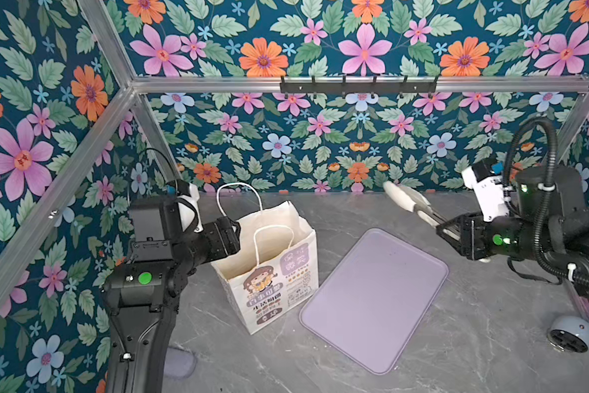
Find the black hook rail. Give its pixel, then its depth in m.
(314, 87), 0.936 m
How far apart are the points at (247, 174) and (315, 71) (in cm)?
42.9
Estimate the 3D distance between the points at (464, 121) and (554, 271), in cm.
71.9
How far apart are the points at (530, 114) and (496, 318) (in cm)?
57.7
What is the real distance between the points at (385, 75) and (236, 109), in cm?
41.7
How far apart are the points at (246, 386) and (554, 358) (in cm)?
74.2
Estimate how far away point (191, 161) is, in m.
1.170
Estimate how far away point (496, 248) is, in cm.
53.0
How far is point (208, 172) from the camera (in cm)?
120.1
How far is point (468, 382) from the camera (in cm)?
85.7
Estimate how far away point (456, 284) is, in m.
1.014
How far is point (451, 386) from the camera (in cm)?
85.1
